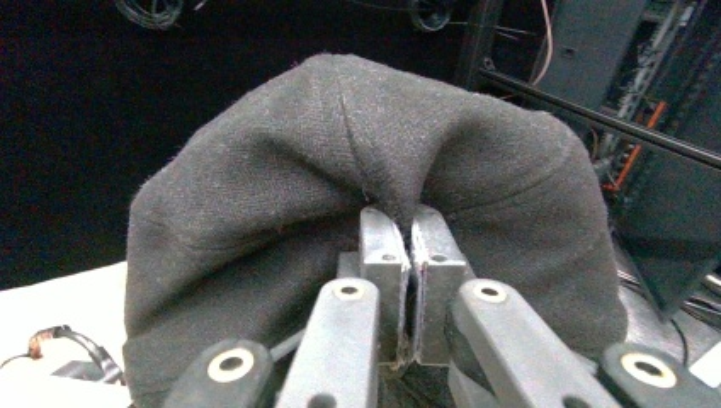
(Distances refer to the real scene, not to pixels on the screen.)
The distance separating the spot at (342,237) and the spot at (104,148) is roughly 113 cm.
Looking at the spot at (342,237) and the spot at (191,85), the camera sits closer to the spot at (342,237).
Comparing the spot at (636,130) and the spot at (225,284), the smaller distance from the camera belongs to the spot at (225,284).
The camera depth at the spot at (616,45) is 110 cm.
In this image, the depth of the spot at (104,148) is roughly 100 cm.
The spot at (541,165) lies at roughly 10 cm from the camera.
